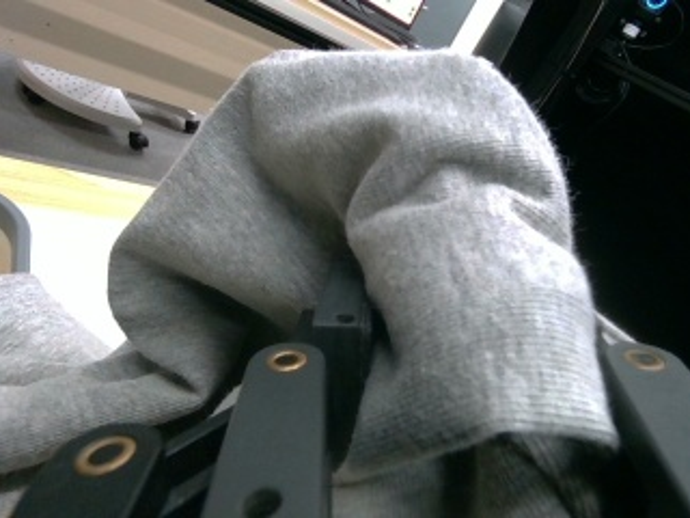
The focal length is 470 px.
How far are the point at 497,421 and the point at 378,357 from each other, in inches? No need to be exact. 1 in
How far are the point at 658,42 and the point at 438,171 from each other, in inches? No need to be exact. 58 in
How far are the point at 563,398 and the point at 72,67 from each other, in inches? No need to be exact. 58 in
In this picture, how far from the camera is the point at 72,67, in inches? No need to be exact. 49 in
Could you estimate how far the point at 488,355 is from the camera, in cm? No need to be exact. 7 cm
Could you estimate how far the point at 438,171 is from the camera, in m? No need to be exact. 0.08 m
